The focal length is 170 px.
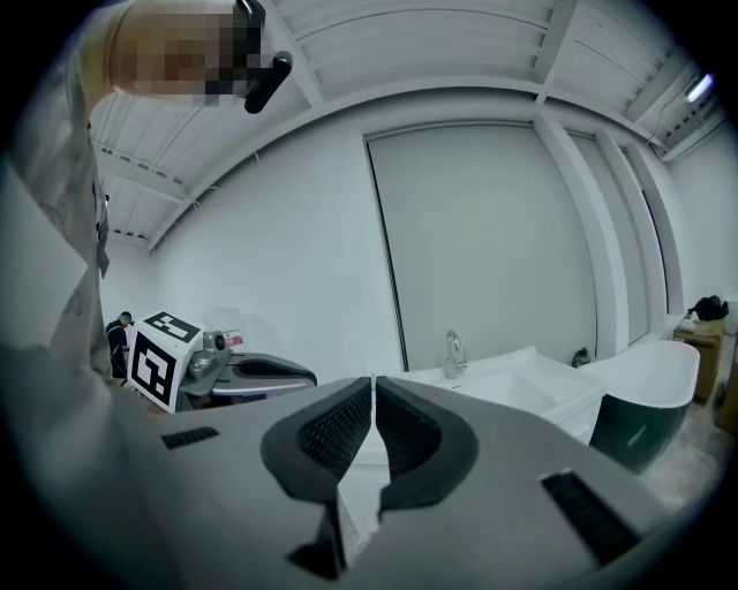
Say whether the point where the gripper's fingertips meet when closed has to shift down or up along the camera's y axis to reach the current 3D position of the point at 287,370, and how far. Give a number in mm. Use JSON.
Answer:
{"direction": "down", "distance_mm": 38}

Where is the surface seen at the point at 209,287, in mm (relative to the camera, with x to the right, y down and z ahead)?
(-1500, -60, 1264)

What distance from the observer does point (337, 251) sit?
39.39 inches

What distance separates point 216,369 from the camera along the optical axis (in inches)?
5.37

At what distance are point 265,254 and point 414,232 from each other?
40.60 inches

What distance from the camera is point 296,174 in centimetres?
110.5

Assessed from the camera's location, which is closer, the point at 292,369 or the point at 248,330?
the point at 292,369

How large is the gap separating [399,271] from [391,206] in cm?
44.1

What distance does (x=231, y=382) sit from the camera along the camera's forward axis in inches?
5.25

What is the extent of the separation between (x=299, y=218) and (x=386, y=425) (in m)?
1.25

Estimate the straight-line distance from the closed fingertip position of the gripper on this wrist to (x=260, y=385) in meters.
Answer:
0.12

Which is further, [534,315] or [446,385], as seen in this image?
[534,315]

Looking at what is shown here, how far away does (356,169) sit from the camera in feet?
3.30

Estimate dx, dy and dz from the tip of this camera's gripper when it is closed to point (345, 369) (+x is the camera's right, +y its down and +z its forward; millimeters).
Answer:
(-147, 383, 848)

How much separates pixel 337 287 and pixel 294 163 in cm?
108.7

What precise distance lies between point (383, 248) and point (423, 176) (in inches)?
24.64

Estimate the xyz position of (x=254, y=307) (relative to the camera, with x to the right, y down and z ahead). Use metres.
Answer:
(-0.849, 0.095, 1.118)

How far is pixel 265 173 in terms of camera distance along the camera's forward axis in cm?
118.0

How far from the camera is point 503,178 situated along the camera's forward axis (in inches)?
36.56

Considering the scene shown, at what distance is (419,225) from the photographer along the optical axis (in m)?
1.03

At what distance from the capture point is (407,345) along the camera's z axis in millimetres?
1010

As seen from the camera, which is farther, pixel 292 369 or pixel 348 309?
pixel 348 309

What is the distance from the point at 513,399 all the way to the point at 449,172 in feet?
4.59

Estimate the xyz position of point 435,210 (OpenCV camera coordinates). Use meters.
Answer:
(0.405, -0.537, 1.019)

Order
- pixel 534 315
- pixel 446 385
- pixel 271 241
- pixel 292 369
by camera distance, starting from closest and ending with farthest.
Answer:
pixel 292 369 → pixel 446 385 → pixel 534 315 → pixel 271 241

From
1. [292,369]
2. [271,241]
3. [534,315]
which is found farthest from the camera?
[271,241]

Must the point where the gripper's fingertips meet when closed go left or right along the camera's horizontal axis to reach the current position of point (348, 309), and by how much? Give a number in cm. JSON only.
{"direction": "left", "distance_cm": 12.3}
